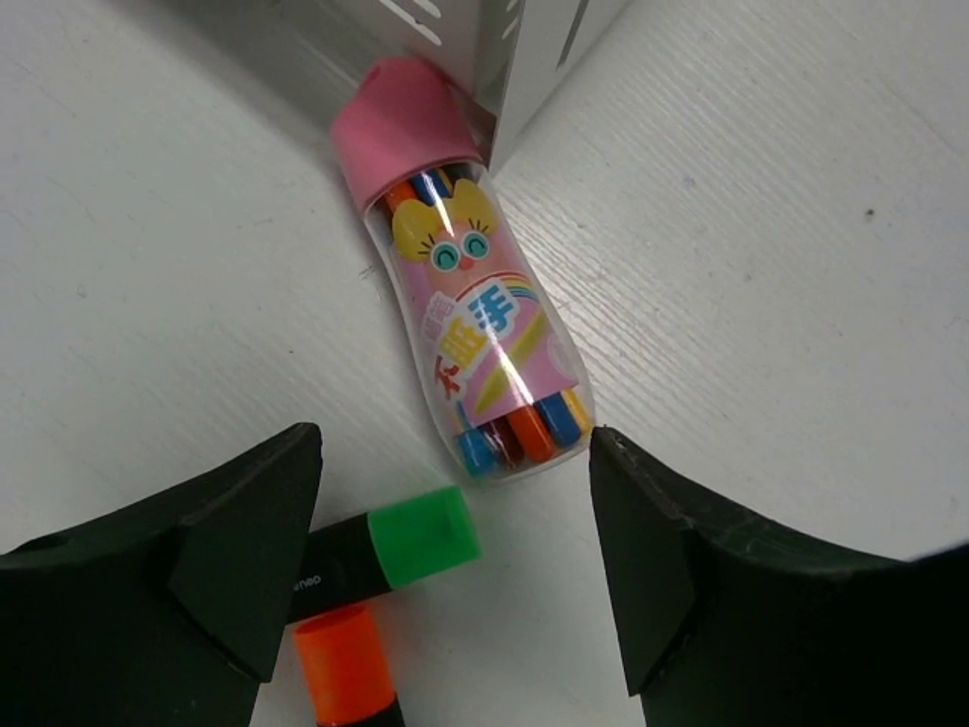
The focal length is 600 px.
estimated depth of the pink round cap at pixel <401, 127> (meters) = 0.173
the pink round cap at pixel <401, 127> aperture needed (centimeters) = 3.9
